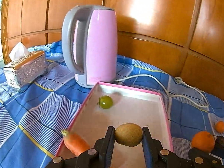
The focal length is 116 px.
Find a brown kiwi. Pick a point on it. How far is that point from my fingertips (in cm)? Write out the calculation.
Where the fingertips would meet: at (127, 129), depth ≈ 13.1 cm
Brown kiwi: at (128, 135), depth ≈ 10.1 cm
Ahead = object depth - fingertip depth = 10.1 - 13.1 = -3.0 cm
Right of the fingertips ≈ 0.1 cm
Down from the fingertips ≈ -0.2 cm
Straight-line distance = √(ahead² + right² + down²) = √((-3.0)² + 0.1² + (-0.2)²) = 3.0 cm
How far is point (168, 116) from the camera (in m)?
0.294
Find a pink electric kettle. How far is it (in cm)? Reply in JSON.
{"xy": [94, 47], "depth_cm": 26.4}
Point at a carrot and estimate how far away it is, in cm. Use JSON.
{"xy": [75, 144], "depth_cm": 15.1}
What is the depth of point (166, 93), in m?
0.389
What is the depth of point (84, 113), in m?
0.237
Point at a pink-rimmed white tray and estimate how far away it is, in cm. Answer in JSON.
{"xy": [158, 111], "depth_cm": 29.2}
